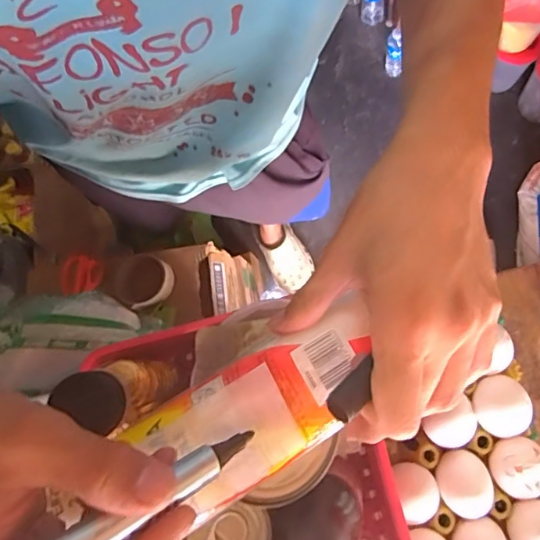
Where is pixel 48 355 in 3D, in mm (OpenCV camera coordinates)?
(-174, 63, 443)

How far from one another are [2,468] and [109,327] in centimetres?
26.5

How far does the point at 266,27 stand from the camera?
0.950 ft

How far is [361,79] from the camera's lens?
5.380ft

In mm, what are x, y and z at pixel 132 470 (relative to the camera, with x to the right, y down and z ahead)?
(-51, 75, 218)

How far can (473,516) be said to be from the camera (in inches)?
15.41

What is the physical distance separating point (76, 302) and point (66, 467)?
0.921 ft

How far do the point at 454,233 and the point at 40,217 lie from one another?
114.8cm

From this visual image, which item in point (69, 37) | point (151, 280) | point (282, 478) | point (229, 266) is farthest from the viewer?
point (229, 266)

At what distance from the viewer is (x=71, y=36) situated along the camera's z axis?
9.94 inches

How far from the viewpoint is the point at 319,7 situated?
0.287 metres

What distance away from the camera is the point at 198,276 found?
0.965 metres

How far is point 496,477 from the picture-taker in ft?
1.303

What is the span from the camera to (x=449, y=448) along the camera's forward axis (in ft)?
1.359

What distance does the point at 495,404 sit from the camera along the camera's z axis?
397mm

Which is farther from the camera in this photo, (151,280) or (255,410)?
(151,280)

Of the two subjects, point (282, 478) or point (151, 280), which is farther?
point (151, 280)

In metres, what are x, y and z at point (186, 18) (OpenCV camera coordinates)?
(-0.046, -0.141, 0.258)

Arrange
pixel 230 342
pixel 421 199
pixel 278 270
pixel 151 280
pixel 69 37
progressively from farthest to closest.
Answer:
1. pixel 278 270
2. pixel 151 280
3. pixel 230 342
4. pixel 69 37
5. pixel 421 199

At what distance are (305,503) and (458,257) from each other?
0.183 m

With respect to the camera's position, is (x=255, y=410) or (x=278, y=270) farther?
(x=278, y=270)

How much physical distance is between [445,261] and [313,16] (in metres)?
0.189

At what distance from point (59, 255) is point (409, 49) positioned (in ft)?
3.385
